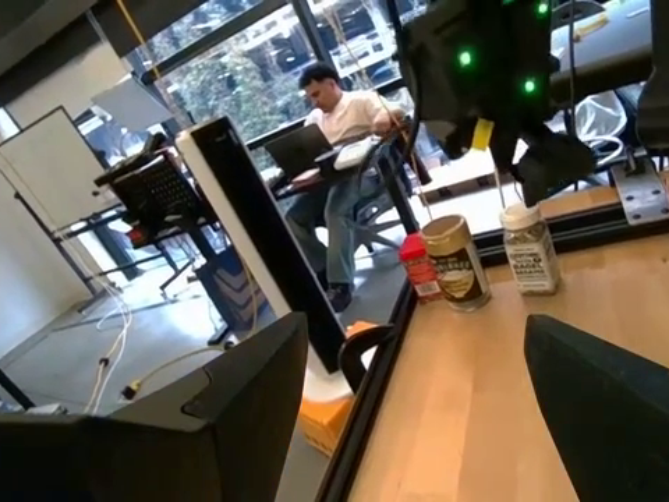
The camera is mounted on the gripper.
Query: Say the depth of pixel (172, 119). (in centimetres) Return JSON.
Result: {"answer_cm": 354.4}
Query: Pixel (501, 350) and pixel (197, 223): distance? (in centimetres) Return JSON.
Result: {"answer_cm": 206.1}
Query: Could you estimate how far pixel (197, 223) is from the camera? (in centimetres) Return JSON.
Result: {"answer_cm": 232.3}
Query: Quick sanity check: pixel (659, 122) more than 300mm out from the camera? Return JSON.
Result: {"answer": true}
